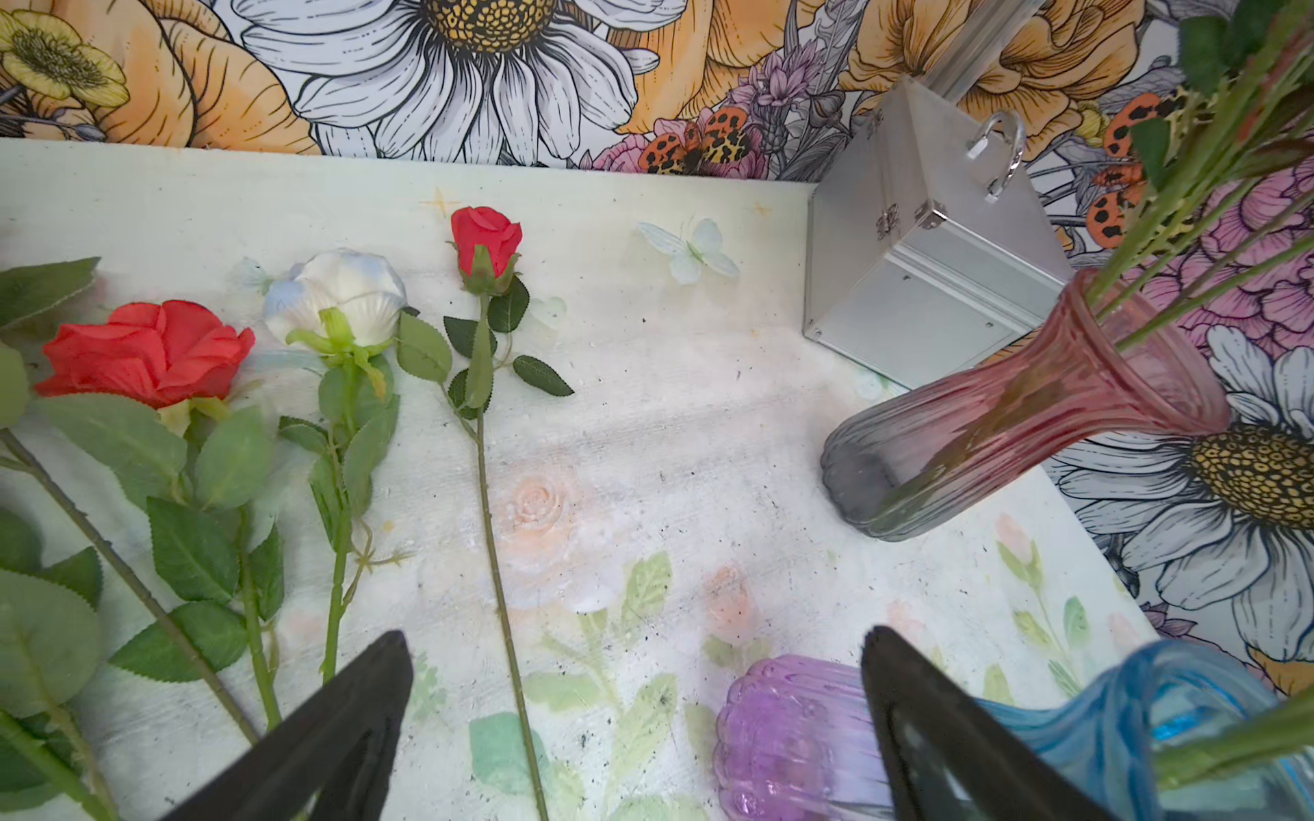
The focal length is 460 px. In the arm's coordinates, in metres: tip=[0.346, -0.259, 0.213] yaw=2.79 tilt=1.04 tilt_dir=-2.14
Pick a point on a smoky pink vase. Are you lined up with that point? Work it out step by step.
Smoky pink vase: pixel (928, 451)
Where the gripper would land if it went straight down: (523, 677)
Offset right in the image ≈ 0.263 m
Offset up in the image ≈ 0.132 m
Image right, in the arm's axes = (cos(yaw), sin(yaw)) = (cos(2.79), sin(2.79)) = (-0.939, 0.344)
Image up, in the arm's axes = (-sin(yaw), cos(yaw)) = (-0.344, -0.939)
Move = offset right × image right + offset up × image up = 0.263 × (-0.939, 0.344) + 0.132 × (-0.344, -0.939) = (-0.292, -0.033) m
New position = tip + move = (0.346, -0.259) + (-0.292, -0.033) = (0.054, -0.292) m
Length of the move = √((-0.292)² + (-0.033)²) = 0.294 m
Lined up (within 0.02 m)? 0.294 ≥ 0.02, so no
